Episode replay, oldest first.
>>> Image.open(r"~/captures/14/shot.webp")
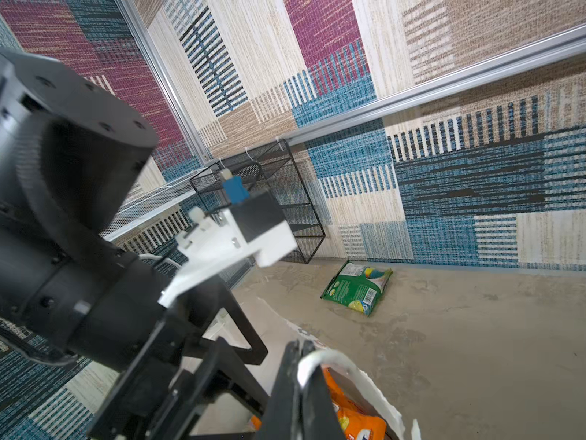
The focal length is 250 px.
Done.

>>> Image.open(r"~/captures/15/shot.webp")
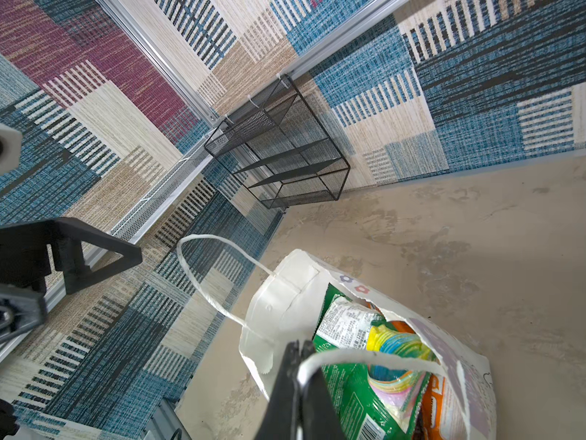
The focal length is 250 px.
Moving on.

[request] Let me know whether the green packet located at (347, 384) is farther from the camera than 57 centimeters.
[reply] No
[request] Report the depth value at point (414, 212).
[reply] Looks like 58.4 centimeters.
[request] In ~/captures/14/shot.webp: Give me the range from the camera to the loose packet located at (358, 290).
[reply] I'd estimate 58.7 centimeters.
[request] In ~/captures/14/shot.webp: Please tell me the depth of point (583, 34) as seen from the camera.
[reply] It's roughly 30.0 centimeters from the lens.
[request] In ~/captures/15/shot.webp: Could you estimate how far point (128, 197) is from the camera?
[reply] I'd estimate 72.2 centimeters.
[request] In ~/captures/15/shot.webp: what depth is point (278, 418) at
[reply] Approximately 6.1 centimeters.
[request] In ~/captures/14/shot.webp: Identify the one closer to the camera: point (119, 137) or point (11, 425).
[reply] The closer one is point (119, 137).
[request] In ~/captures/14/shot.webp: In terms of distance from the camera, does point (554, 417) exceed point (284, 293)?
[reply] No
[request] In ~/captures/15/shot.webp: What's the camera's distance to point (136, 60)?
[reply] Looks like 74.9 centimeters.
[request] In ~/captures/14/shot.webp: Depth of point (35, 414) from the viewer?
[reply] 58.3 centimeters or so.
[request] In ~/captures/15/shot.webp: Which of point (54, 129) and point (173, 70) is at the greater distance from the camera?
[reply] It would be point (173, 70).
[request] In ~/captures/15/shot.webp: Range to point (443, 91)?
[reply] The camera is 49.9 centimeters from point (443, 91).
